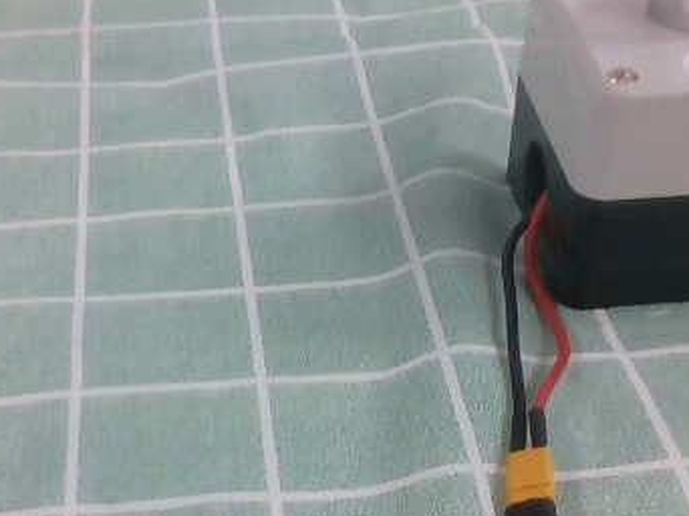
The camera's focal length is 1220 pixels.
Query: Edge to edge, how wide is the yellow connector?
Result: 11 millimeters
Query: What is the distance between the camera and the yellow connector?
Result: 281 millimeters
